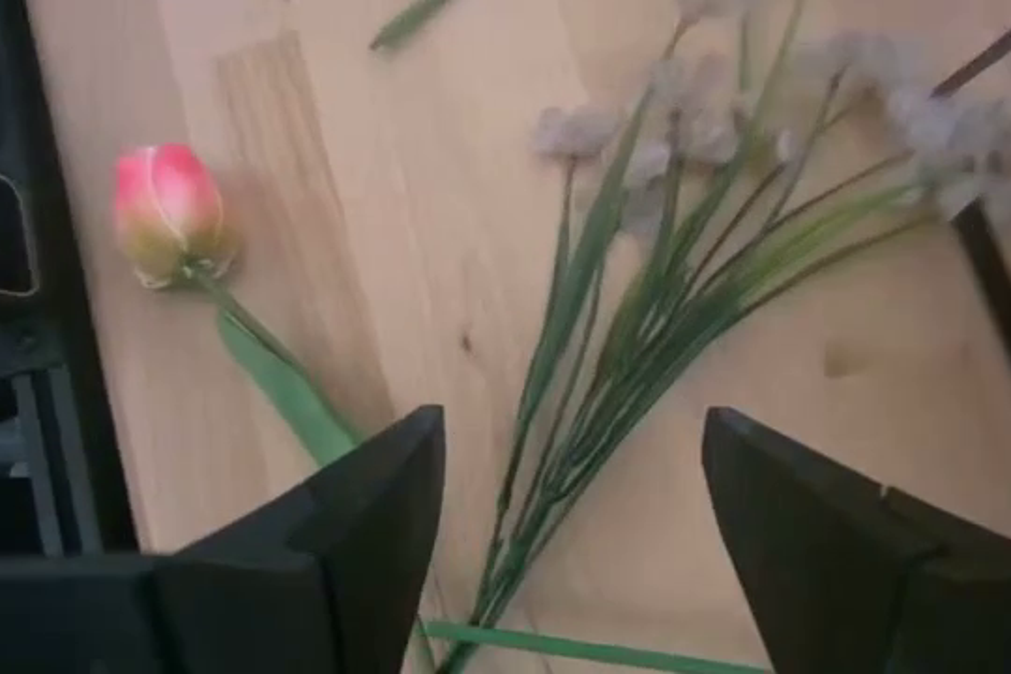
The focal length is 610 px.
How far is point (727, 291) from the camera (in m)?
0.20
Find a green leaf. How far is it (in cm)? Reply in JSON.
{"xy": [543, 644], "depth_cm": 18.3}
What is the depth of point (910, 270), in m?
0.19
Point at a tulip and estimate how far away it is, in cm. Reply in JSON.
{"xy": [176, 240], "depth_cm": 18.4}
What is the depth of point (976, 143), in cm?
19.7
